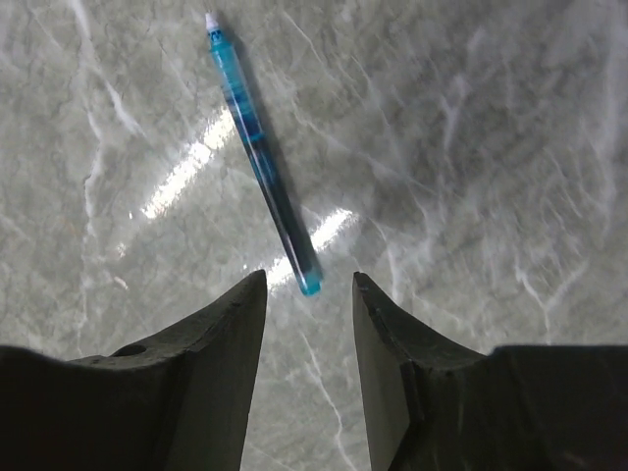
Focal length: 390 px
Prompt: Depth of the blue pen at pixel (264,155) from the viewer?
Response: About 15.4 cm.

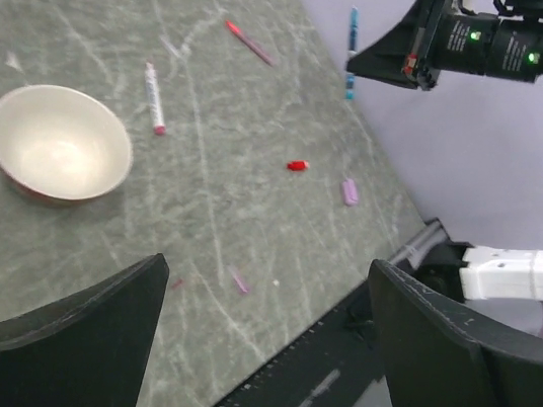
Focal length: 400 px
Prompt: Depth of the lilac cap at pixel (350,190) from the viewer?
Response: About 67.4 cm.

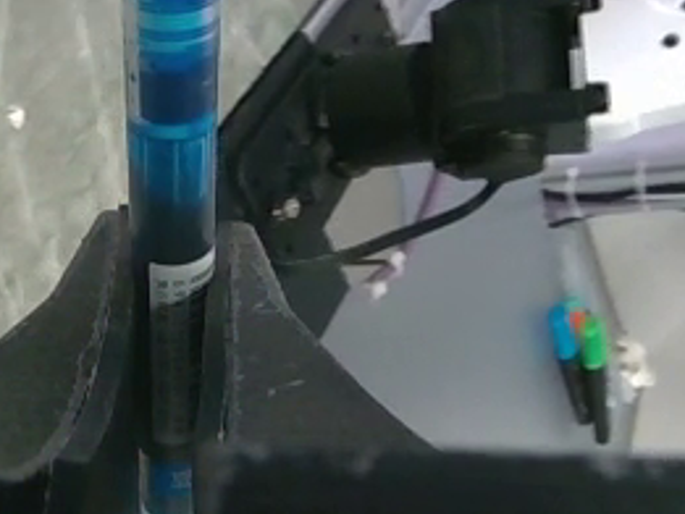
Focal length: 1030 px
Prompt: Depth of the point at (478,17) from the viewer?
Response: About 47.2 cm.

